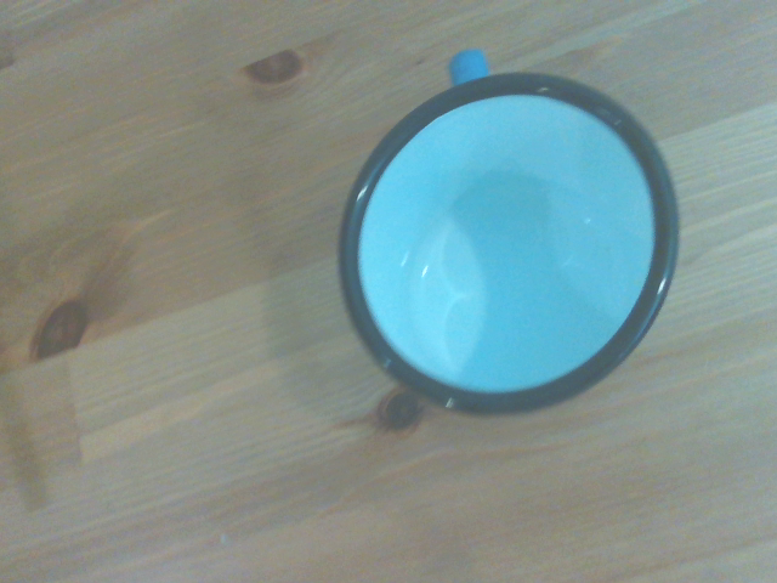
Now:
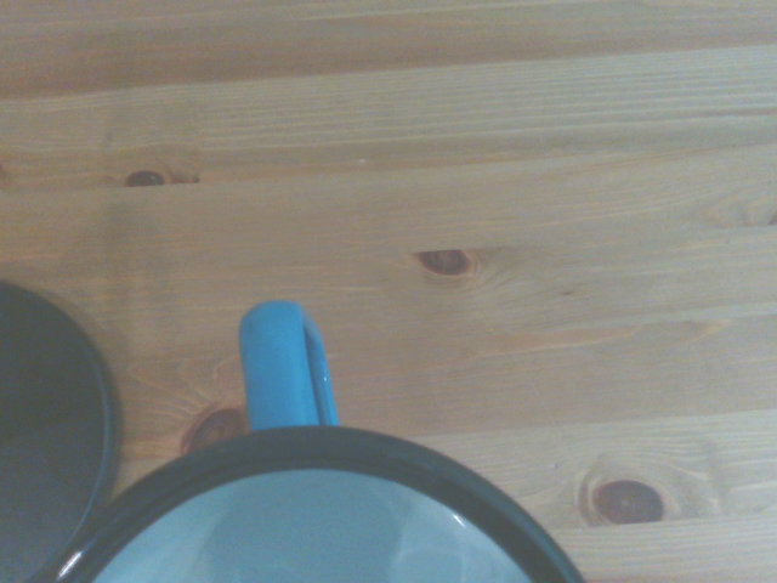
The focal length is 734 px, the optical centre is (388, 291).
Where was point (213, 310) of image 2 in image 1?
[38, 197]
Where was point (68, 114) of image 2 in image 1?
out of view
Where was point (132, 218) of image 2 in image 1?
out of view
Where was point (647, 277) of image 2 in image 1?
[513, 11]
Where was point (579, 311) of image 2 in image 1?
[435, 80]
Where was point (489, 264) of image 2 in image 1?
[321, 56]
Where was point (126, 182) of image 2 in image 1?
out of view
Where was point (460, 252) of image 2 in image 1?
[291, 51]
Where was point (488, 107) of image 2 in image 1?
out of view
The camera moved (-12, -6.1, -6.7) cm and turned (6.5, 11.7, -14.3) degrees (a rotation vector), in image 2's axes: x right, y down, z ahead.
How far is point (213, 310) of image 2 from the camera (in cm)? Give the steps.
In image 1: (38, 197)
Lens distortion: small
Corrected for the turn = (38, 197) rotated by (-6.5, -11.7, 14.3) degrees = (-130, 161)
Shift in x = -130 - 213 = -343 px
Pixels from centre = -130 - 388 = -518 px
Depth = (focal length * move right - pixels from centre * move ahead) / shift = (734 * (-12) - (-518) * (-6.7)) / (-343) = (-8808 - 3470.6) / (-343) = -12278.6 / (-343) = 35.8 cm
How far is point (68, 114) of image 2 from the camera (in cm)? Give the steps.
In image 1: out of view, so can't triangulate
Depth: about 38.9 cm
